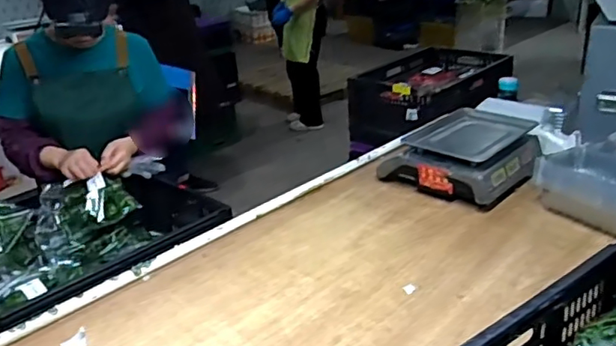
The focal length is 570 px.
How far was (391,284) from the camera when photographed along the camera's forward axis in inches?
45.36

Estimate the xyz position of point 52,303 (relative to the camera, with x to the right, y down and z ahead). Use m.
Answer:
(-0.501, 0.257, 1.115)

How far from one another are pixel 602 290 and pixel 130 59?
1299 millimetres

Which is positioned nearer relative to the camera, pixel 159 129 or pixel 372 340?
pixel 372 340

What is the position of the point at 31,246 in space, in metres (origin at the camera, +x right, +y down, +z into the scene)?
(-0.675, 0.178, 1.383)

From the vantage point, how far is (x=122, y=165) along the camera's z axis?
147.1cm

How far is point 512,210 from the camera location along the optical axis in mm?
1438

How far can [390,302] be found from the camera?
109.7cm

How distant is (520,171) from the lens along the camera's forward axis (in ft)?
4.988

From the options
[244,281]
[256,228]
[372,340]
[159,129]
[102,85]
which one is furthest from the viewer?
[159,129]

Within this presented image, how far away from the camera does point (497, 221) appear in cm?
135.4

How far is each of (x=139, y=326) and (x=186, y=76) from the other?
1.944 m

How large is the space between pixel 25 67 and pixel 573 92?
6.075ft

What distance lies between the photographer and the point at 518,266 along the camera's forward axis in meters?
1.226

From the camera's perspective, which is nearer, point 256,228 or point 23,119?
point 256,228

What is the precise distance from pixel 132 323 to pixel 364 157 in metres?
0.920

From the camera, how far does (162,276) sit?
121.8 cm

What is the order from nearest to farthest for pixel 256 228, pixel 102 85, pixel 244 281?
pixel 244 281 < pixel 256 228 < pixel 102 85

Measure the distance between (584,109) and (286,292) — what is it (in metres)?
1.451

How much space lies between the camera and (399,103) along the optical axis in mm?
2160

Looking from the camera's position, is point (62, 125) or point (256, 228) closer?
point (256, 228)

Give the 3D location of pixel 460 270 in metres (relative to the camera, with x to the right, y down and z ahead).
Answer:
(0.319, 0.204, 1.186)

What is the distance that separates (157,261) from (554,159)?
3.258 feet
